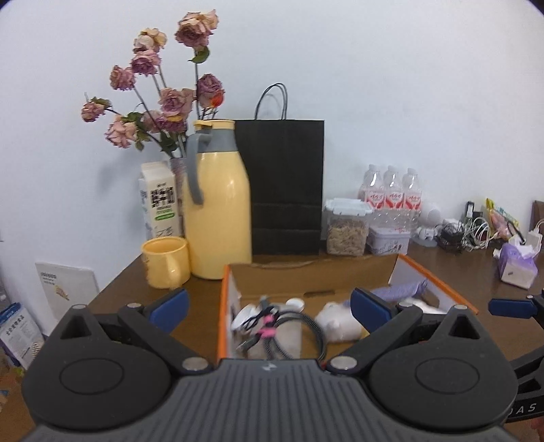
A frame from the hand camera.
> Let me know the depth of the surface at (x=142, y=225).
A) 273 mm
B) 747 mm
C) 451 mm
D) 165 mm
B)
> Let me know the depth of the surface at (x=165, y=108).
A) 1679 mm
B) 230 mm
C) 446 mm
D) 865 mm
C)
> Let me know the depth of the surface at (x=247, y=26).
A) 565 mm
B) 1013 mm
A)
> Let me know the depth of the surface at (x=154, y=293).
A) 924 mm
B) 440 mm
B)
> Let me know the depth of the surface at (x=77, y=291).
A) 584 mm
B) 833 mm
B)
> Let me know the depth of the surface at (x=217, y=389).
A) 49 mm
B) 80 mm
A)
